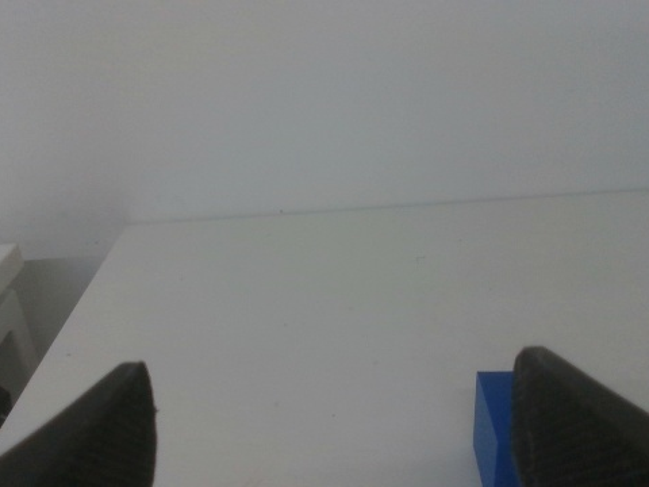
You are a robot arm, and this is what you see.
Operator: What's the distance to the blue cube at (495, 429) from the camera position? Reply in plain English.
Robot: Depth: 28.9 centimeters.
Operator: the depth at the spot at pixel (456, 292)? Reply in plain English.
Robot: 48.5 centimeters.
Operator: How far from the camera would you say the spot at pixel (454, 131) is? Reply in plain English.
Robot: Maybe 60.0 centimeters.
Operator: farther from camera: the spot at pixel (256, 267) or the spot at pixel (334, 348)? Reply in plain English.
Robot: Looks like the spot at pixel (256, 267).
